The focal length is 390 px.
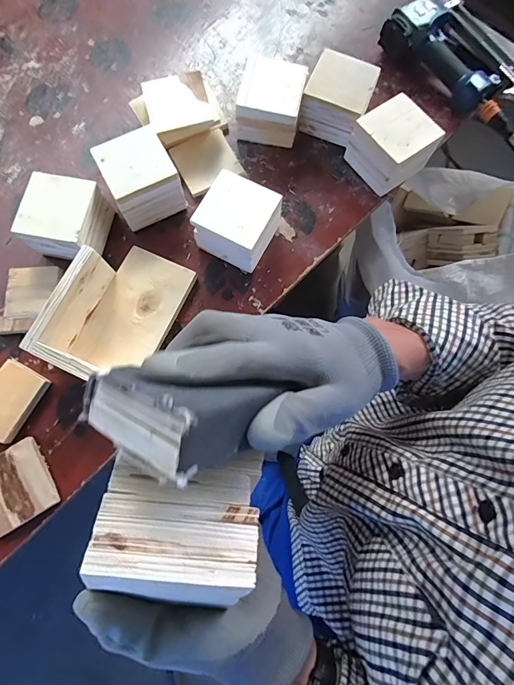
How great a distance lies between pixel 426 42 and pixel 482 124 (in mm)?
159

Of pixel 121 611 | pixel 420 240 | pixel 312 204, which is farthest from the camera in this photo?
pixel 420 240

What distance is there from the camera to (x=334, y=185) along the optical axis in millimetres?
593

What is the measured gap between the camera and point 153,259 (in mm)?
552

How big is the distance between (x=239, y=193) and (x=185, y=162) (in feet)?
0.474

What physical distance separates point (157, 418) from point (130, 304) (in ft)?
1.245

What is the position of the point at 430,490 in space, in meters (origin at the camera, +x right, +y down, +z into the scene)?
(0.117, 0.100, 0.265)

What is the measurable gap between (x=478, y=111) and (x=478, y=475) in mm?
618

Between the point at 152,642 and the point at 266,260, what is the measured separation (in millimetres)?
448

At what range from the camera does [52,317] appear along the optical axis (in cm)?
46.1

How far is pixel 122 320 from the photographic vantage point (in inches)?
21.08

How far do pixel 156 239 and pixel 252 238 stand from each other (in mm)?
169

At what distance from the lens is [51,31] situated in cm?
64.0

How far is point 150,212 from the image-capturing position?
54.7cm

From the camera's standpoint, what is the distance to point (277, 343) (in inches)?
9.73

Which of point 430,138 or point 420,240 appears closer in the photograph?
point 430,138

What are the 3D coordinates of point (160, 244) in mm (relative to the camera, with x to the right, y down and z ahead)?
(-143, -147, 576)

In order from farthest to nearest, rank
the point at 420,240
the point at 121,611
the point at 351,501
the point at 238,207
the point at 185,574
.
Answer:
1. the point at 420,240
2. the point at 238,207
3. the point at 351,501
4. the point at 121,611
5. the point at 185,574

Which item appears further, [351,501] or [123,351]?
[123,351]

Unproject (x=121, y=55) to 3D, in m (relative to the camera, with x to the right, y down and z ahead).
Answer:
(-0.225, -0.478, 0.632)

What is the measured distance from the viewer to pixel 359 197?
0.588m

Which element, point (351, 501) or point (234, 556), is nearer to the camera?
point (234, 556)

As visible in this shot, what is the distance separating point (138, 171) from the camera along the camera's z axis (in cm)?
50.7
